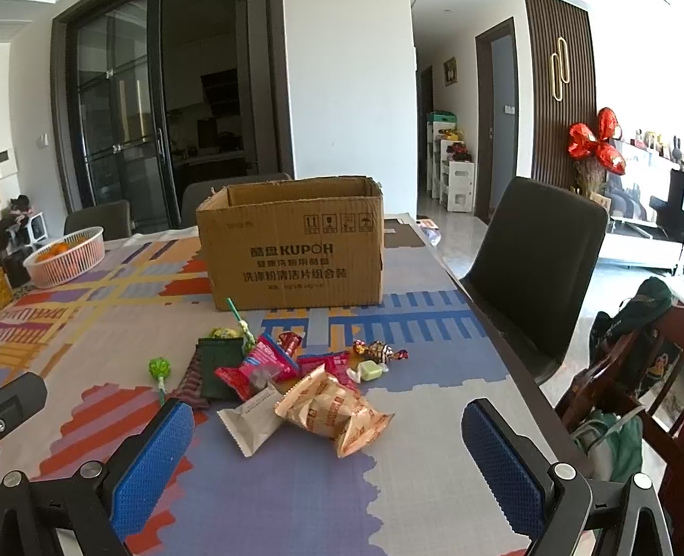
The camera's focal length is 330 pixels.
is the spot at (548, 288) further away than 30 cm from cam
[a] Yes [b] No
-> a
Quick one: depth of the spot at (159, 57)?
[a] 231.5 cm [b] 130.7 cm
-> b
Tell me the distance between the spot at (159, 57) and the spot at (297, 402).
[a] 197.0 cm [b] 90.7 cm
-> a
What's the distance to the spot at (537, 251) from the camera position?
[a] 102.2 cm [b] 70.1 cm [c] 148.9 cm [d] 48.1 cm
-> b
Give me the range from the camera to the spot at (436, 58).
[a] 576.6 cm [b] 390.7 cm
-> b
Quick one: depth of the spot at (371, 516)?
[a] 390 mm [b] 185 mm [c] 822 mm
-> b
